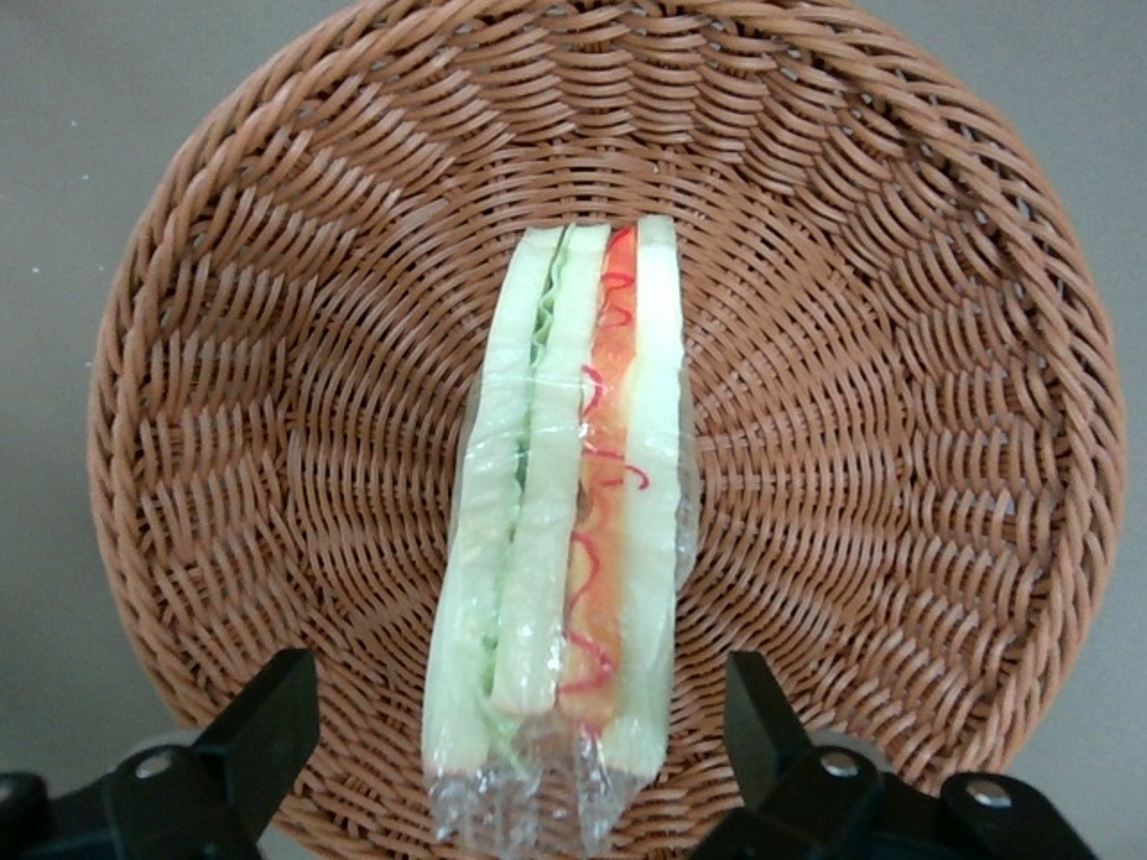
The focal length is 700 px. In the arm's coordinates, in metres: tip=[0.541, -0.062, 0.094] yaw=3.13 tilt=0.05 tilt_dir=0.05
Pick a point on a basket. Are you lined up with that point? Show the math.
Basket: pixel (902, 366)
Where the gripper would land: (526, 661)
Gap right in the picture: about 0.115 m
Gap up in the picture: about 0.063 m
Picture right, in the arm's axes = (cos(yaw), sin(yaw)) = (cos(3.13), sin(3.13)) = (-1.000, 0.012)
Picture up, in the arm's axes = (-sin(yaw), cos(yaw)) = (-0.012, -1.000)
Move = gap right * picture right + gap up * picture up = 0.115 * (-1.000, 0.012) + 0.063 * (-0.012, -1.000) = (-0.116, -0.062) m
Target = tip + move = (0.541, -0.062) + (-0.116, -0.062) = (0.425, -0.124) m
Length of the move = sqrt((-0.116)^2 + (-0.062)^2) = 0.132 m
Lined up (within 0.02 m)? 0.132 >= 0.02, so no
